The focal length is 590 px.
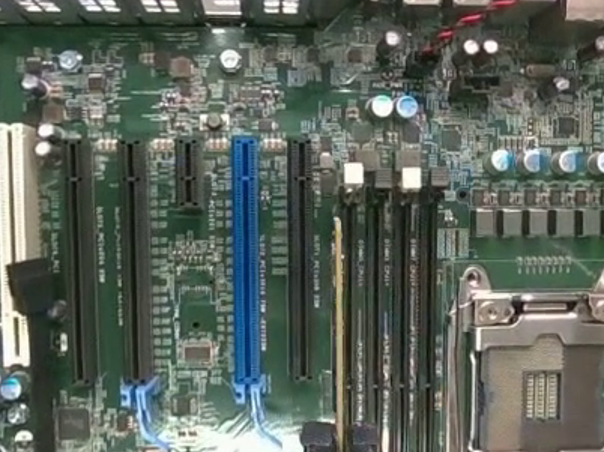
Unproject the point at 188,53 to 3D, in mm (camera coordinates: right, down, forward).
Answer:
(-42, -64, 222)

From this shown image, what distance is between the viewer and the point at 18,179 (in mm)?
206

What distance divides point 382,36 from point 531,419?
0.521 feet

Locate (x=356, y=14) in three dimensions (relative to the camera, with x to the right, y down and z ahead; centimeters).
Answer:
(2.1, -8.0, 22.5)

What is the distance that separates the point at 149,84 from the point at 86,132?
0.030 m

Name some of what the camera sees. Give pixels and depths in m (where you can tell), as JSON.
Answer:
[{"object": "ram", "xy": [338, 314]}, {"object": "motherboard", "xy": [200, 104], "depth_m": 0.223}, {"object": "empty processor socket", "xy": [543, 388], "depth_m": 0.231}]

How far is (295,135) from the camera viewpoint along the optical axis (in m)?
0.225

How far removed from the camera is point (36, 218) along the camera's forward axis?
217 mm

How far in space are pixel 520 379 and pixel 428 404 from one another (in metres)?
0.038

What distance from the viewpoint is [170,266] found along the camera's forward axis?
224 mm

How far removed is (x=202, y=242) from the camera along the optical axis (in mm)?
224

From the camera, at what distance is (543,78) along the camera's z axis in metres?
0.229

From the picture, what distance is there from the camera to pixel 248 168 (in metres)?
0.215

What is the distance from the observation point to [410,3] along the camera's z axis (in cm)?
21.1

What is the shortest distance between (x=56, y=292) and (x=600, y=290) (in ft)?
0.690
